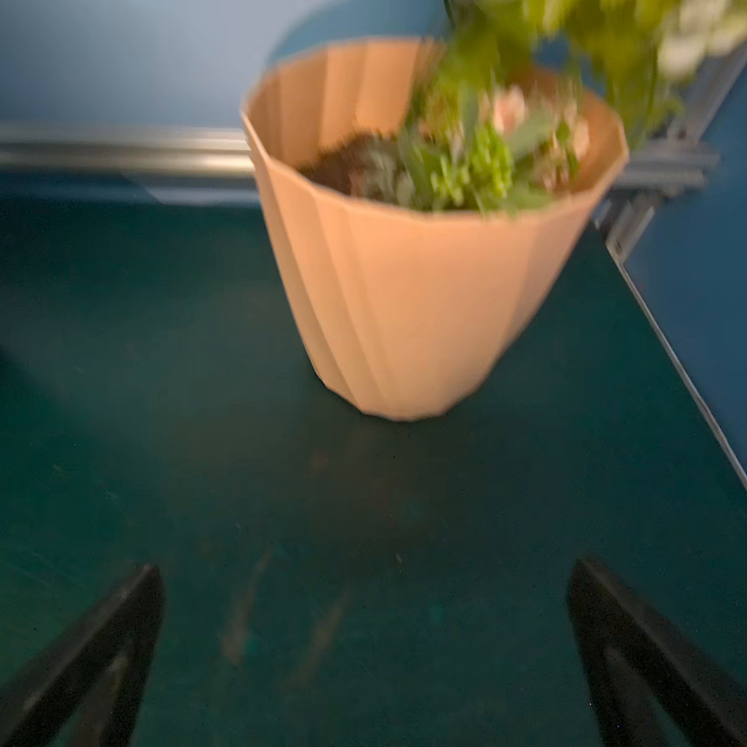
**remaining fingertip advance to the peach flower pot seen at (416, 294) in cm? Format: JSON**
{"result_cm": 12.1}

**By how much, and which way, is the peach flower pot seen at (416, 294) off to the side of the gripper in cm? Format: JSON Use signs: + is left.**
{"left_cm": -3.2}

